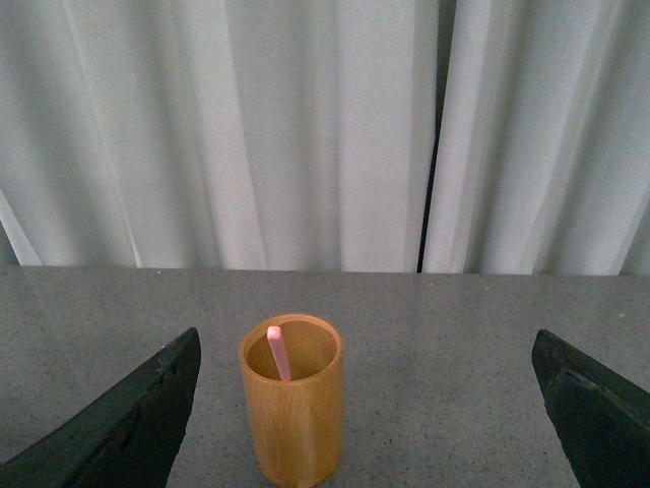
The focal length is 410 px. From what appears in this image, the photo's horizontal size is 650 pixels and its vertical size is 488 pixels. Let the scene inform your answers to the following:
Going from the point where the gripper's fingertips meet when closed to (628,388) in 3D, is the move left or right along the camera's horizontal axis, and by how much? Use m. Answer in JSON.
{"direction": "right", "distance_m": 0.050}

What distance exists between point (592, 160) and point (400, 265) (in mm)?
312

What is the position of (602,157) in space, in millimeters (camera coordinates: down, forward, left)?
(-130, 563, -389)

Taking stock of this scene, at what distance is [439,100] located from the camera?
543 mm

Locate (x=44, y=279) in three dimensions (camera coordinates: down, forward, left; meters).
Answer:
(0.046, 0.631, 0.444)

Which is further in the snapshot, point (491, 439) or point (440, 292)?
point (440, 292)

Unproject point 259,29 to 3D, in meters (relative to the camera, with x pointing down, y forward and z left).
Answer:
(-0.259, 0.473, 0.078)

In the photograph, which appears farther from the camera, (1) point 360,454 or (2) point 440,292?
(2) point 440,292

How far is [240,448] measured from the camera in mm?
379

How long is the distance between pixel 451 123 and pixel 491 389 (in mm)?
328

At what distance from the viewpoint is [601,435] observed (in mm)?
78

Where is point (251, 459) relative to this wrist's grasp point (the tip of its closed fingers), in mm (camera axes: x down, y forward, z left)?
(170, 270, 77)

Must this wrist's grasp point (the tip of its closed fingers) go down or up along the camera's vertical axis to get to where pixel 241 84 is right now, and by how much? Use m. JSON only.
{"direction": "up", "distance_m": 0.226}

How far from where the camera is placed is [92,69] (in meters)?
0.496

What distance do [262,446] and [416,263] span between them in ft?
1.336

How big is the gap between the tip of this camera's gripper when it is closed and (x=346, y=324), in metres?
0.438

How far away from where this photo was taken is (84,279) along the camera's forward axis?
2.066 ft

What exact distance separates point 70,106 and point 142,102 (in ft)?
0.413

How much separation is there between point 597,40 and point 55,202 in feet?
2.515

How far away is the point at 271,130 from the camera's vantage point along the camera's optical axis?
1.760 ft

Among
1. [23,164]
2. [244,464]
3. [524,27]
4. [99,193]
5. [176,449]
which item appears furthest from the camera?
[99,193]

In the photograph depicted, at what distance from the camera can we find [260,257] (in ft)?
2.097

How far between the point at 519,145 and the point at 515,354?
0.919ft

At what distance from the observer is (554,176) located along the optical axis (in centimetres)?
55.1

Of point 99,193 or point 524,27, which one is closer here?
point 524,27

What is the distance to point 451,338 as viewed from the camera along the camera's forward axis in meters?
0.508

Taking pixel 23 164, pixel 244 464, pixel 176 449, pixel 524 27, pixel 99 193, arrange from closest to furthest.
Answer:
pixel 176 449 → pixel 244 464 → pixel 524 27 → pixel 23 164 → pixel 99 193
